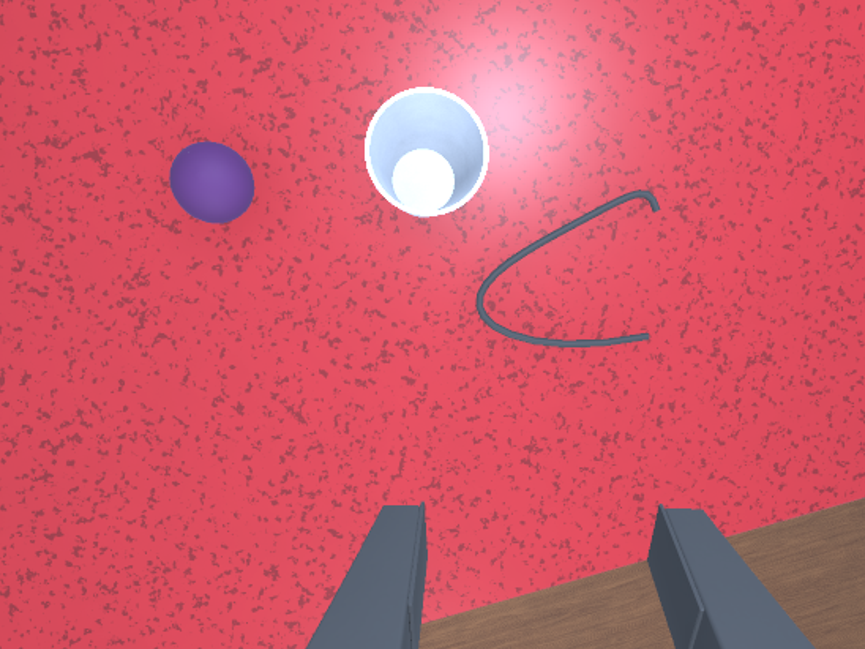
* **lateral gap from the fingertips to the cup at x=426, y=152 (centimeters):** left by 5.2
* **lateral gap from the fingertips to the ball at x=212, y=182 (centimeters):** left by 19.3
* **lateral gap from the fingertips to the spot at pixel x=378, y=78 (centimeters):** left by 9.1
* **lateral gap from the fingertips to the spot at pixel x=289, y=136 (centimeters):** left by 15.8
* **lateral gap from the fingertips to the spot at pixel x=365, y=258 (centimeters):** left by 10.1
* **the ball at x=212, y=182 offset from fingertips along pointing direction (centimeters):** 31.5
